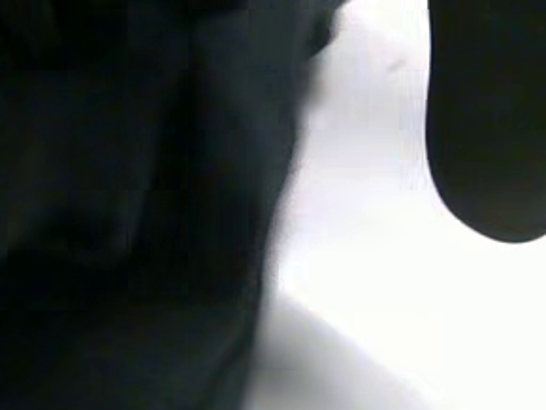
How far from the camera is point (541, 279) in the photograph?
10.56 inches

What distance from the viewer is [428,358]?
0.248m

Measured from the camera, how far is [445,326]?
25.6cm

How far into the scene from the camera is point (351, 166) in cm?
29.9

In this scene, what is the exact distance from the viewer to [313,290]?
0.262 metres

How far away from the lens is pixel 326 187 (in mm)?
292

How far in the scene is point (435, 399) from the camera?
0.784 ft

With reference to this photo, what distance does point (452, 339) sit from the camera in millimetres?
253
